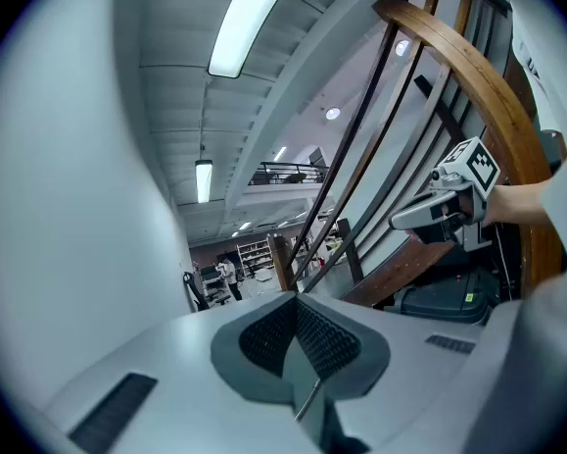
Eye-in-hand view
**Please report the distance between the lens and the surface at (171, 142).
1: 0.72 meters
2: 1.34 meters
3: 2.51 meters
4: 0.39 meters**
2

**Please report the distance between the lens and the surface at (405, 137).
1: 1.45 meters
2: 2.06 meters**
1

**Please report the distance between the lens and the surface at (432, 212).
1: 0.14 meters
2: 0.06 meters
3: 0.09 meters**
1

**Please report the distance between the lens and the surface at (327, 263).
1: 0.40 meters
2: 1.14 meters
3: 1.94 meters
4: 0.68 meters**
2

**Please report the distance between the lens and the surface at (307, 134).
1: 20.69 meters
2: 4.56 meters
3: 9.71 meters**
2

